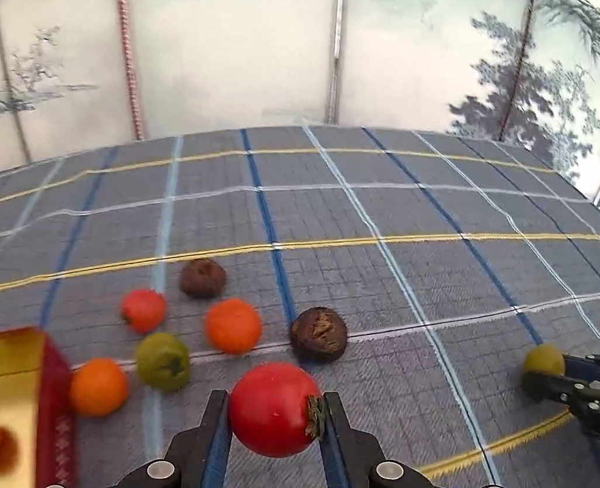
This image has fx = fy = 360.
Figure out whether the point at (x=288, y=272) or the point at (x=140, y=412) is nearer the camera. the point at (x=140, y=412)
Estimate the distance that separates the point at (x=24, y=324) and the point at (x=288, y=272). around 238 mm
What's the range from the camera to the point at (x=239, y=80)? around 816 mm
Would you say the point at (x=24, y=324) or the point at (x=221, y=16) is farther from the camera? the point at (x=221, y=16)
For this image, is the camera closer to the point at (x=331, y=150) or not, when compared with the point at (x=469, y=251)? (yes/no) no
Checking: how far is the point at (x=469, y=251) from the point at (x=239, y=80)? around 695 mm
Let me check the distance from the point at (x=221, y=16) to the point at (x=331, y=150). around 489 mm
